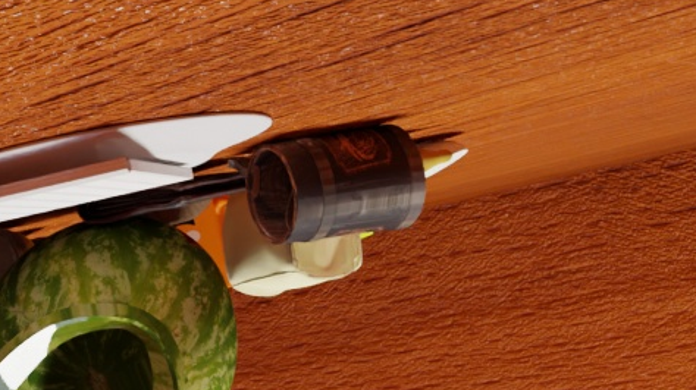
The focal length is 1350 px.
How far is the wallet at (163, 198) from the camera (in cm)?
107.0
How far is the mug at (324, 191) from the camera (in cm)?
100.8
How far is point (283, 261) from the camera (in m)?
1.171
